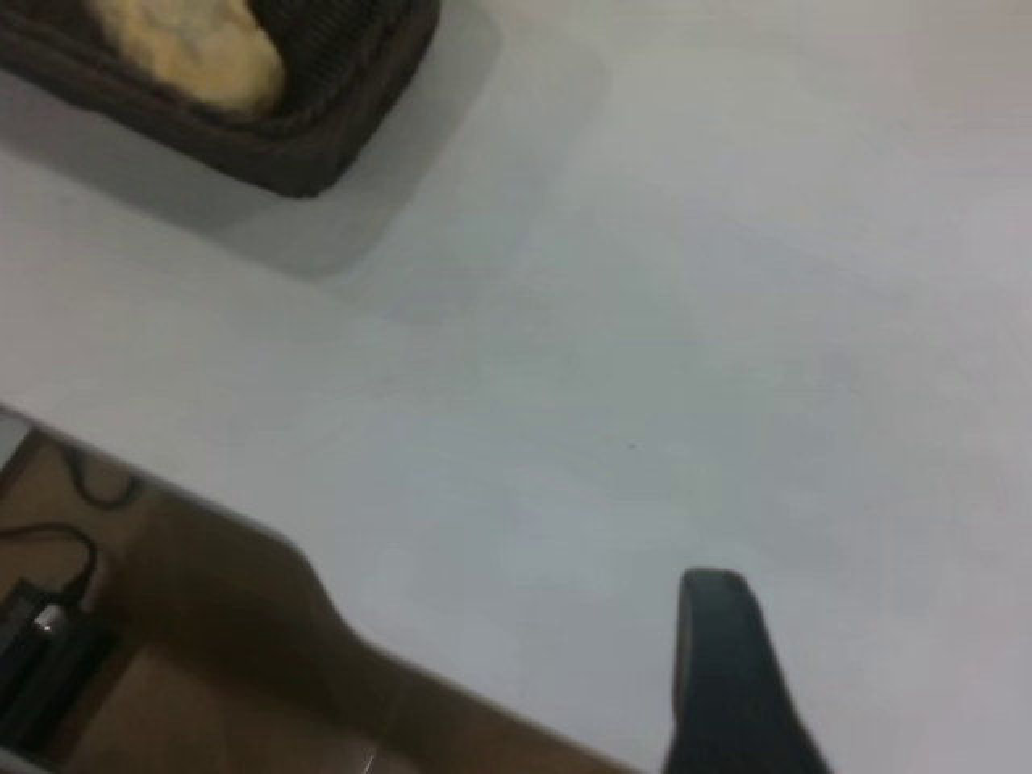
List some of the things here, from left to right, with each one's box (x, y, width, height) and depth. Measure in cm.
dark brown woven basket: [0, 0, 440, 197]; 40.4 cm
black power adapter: [0, 524, 116, 229]; 117.6 cm
bread: [87, 0, 198, 116]; 45.8 cm

